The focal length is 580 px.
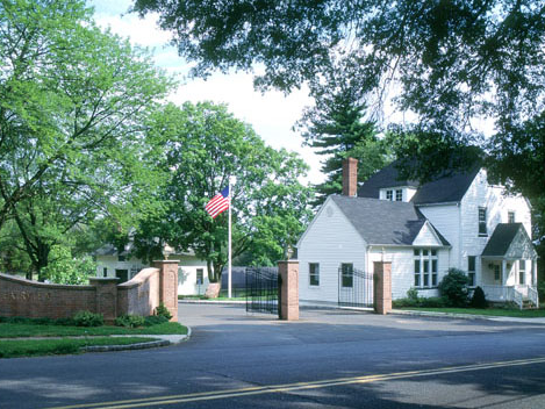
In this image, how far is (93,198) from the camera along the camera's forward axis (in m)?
26.5

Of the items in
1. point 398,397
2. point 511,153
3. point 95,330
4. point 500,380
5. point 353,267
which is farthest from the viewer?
point 353,267

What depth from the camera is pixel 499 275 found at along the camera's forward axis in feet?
124

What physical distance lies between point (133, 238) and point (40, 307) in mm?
28358

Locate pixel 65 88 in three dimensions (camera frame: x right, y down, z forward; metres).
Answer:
(-8.87, -4.96, 24.63)

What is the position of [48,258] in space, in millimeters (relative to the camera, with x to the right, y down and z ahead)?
(-12725, 3067, 32545)

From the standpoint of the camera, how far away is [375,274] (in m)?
28.2

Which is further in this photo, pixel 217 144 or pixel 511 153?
pixel 217 144

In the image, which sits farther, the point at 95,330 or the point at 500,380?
the point at 95,330

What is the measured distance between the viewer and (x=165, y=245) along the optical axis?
45.4 meters

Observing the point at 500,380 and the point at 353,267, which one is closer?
the point at 500,380

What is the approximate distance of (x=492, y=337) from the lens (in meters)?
18.5

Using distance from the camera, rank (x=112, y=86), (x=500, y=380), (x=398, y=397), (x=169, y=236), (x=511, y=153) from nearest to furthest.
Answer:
(x=398, y=397) → (x=500, y=380) → (x=511, y=153) → (x=112, y=86) → (x=169, y=236)

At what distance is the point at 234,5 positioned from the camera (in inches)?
430

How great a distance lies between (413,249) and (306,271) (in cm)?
652

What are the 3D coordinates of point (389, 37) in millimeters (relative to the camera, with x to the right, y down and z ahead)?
(2415, -3438, 12123)

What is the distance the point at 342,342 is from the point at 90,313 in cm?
773

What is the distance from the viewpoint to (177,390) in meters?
8.51

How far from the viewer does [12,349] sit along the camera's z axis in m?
12.2

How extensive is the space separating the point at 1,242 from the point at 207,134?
16.6m

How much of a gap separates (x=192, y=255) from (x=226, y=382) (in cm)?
4185

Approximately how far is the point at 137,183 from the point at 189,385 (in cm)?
1921

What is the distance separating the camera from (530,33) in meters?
12.0
